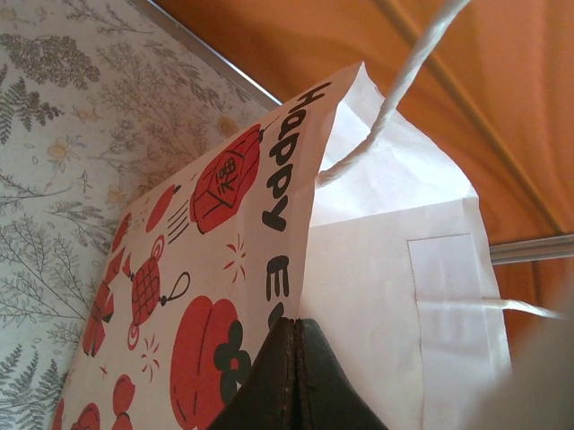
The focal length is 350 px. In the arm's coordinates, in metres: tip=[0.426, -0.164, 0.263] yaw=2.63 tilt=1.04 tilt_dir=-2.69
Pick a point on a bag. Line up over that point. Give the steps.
Bag: at (218, 255)
Going straight down, the gripper lands at: (68, 332)
Gap right in the picture ≈ 0.012 m
Gap up in the picture ≈ 0.033 m
Picture right, in the arm's axes = (cos(yaw), sin(yaw)) = (cos(2.63), sin(2.63)) = (-0.872, 0.490)
Picture up, in the arm's axes = (-sin(yaw), cos(yaw)) = (-0.490, -0.872)
Move = gap right * picture right + gap up * picture up = 0.012 * (-0.872, 0.490) + 0.033 * (-0.490, -0.872) = (-0.027, -0.023) m
New position = tip + move = (0.426, -0.164) + (-0.027, -0.023) = (0.399, -0.187) m
Distance to move = sqrt((-0.027)^2 + (-0.023)^2) = 0.035 m
Lined up to begin with (within 0.02 m)? 0.035 >= 0.02, so no
